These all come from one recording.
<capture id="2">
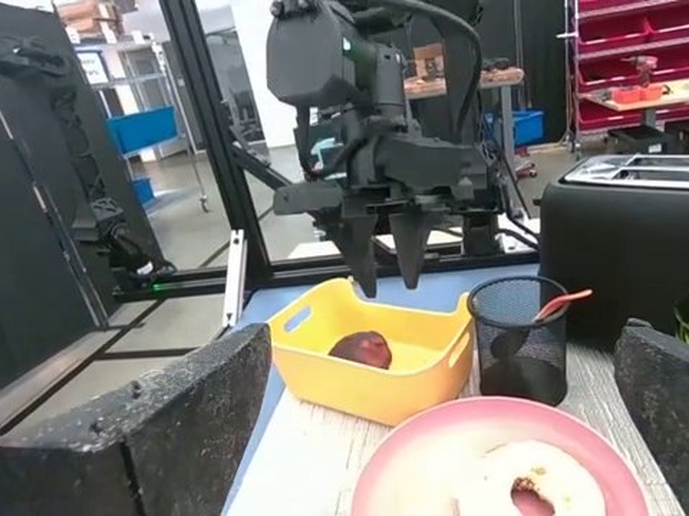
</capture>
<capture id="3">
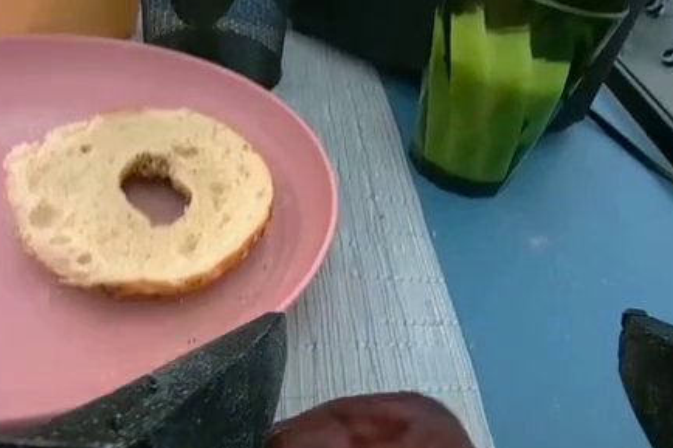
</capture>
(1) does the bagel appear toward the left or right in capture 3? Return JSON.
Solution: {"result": "left"}
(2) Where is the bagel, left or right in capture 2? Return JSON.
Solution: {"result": "right"}
